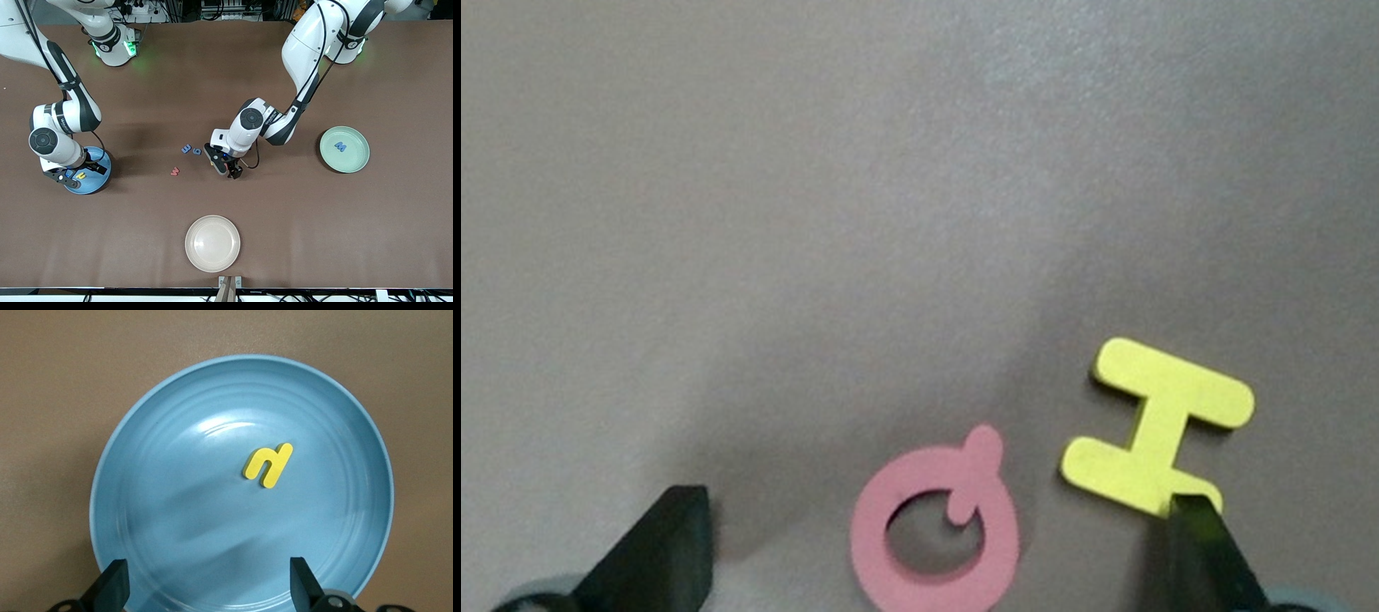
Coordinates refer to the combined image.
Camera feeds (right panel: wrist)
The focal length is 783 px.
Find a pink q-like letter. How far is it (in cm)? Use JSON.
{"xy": [932, 529], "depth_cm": 15.3}
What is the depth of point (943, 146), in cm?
16.6
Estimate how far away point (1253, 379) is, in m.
0.159
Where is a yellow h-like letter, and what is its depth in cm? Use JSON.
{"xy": [1158, 427], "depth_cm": 14.9}
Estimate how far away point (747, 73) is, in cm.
16.8
